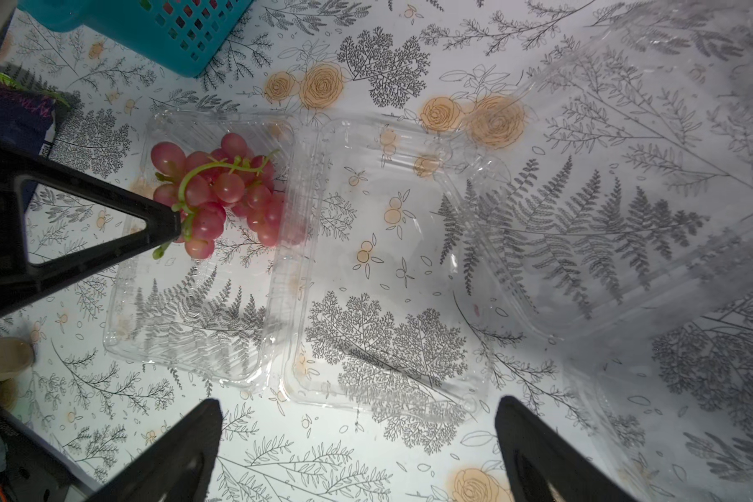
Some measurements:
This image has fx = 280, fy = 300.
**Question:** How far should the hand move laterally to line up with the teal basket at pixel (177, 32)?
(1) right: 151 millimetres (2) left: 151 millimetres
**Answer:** 2

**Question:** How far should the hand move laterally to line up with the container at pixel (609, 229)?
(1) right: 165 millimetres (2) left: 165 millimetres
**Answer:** 1

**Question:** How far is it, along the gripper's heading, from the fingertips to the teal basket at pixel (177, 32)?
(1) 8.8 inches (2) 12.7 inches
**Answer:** 1

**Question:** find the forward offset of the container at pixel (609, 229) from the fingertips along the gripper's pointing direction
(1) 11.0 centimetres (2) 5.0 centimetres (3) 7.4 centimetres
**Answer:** 1

